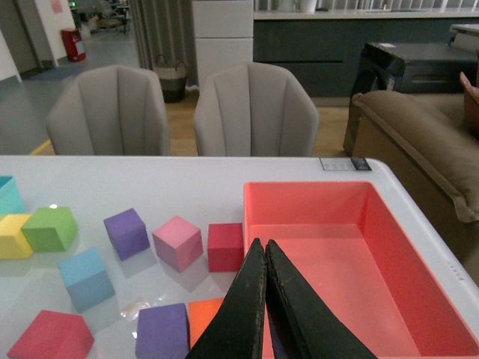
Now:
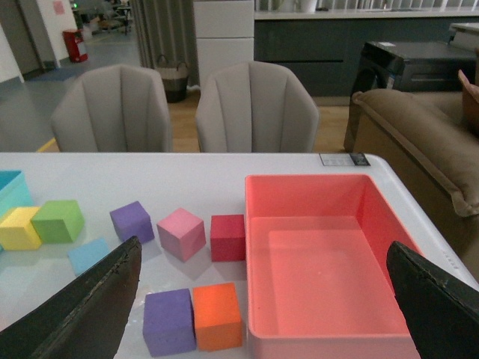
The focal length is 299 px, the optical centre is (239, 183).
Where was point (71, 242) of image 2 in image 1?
[63, 251]
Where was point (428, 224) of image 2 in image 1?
[431, 232]
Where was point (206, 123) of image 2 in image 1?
[204, 125]
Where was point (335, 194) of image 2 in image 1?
[336, 201]
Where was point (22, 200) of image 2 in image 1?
[13, 206]
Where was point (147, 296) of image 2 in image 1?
[140, 311]
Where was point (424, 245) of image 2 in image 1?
[428, 255]
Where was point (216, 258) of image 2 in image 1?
[213, 268]
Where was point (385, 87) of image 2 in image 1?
[385, 88]
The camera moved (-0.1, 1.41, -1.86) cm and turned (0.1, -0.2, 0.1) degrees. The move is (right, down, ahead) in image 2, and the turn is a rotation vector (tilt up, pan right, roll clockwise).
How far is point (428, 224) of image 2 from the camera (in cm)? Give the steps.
Same point in image 1: (431, 232)
Lens distortion: small
With the camera's turn undone = (431, 232) rotated by (-0.1, 0.2, -0.1) degrees = (433, 232)
Shift in y = 232 − 224 = 8 px, too small to triangulate
Depth ≈ 62.9 cm
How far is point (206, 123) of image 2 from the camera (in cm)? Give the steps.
Same point in image 1: (204, 125)
Lens distortion: small
With the camera's turn undone = (204, 125) rotated by (-0.1, 0.2, -0.1) degrees = (205, 126)
Shift in y = 126 − 123 = 3 px, too small to triangulate
Depth ≈ 104.9 cm
